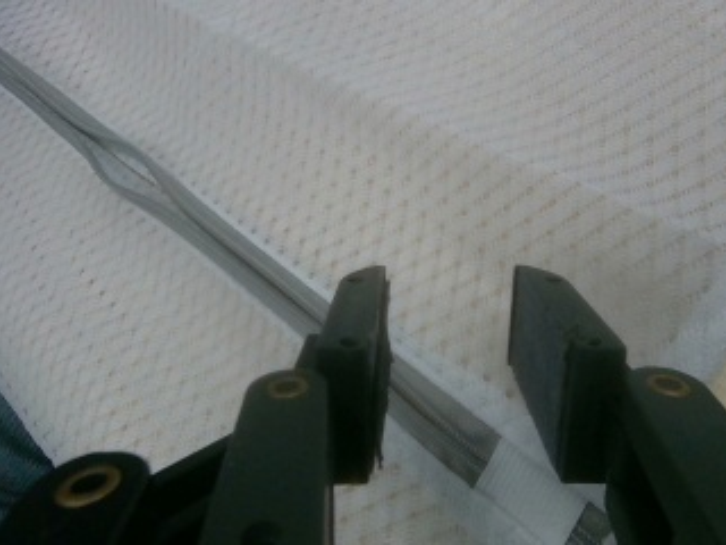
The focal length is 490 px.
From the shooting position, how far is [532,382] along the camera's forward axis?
86 millimetres

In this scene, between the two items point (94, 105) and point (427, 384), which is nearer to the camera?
point (427, 384)

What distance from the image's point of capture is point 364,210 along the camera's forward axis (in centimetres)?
17.1

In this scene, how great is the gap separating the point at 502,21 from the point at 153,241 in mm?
156

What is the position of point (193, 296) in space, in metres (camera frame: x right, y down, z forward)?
(-0.061, 0.009, 0.186)

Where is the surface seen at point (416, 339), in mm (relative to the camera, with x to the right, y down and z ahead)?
(17, 21, 152)

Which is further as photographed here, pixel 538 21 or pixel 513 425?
pixel 538 21

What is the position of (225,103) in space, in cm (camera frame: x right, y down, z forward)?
(-5.6, -6.9, 20.7)

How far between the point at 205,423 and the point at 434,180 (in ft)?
0.361

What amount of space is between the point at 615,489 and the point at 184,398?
14.2cm

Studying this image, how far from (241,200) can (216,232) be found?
0.015 metres

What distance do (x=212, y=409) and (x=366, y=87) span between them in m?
0.126

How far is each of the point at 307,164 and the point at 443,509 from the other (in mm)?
125

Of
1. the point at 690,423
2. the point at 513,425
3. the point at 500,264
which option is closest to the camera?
the point at 690,423

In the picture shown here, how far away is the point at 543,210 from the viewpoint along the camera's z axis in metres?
0.148

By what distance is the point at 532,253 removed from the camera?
146 millimetres

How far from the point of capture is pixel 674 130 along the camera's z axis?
0.464 ft

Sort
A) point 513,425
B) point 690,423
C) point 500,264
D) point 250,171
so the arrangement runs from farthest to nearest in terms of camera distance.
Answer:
point 250,171
point 500,264
point 513,425
point 690,423

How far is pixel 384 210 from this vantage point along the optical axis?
169 mm

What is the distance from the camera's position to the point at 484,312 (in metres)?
0.147

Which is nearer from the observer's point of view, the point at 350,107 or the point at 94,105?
the point at 350,107

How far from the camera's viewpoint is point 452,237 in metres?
0.158

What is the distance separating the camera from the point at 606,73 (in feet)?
0.511
